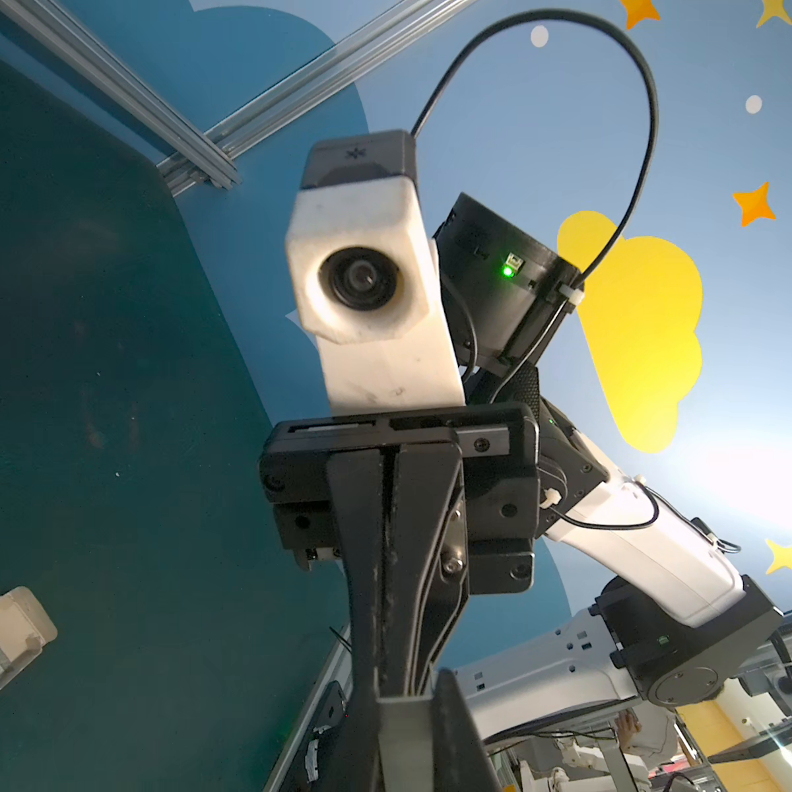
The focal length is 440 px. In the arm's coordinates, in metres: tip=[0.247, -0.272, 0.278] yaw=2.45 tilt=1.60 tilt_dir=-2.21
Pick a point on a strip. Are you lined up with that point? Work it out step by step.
Strip: at (406, 733)
Spot straight below the gripper: left of the picture
Error right in the picture ≈ -0.007 m, after correcting for the viewing angle (in raw pixels, the point is right of the landing spot)
Error up in the picture ≈ -0.018 m
Picture right, in the arm's axes = (cos(yaw), sin(yaw)) = (cos(2.45), sin(2.45)) = (-0.770, 0.638)
Picture up, in the arm's axes = (-sin(yaw), cos(yaw)) = (-0.638, -0.770)
Move = error right × picture right + error up × picture up = -0.007 × (-0.770, 0.638) + (-0.018) × (-0.638, -0.770) = (0.017, 0.009) m
New position = tip + move = (0.247, -0.272) + (0.017, 0.009) = (0.264, -0.263) m
Length of the move = √(0.017² + 0.009²) = 0.019 m
Lined up (within 0.02 m)? 0.019 < 0.02, so yes
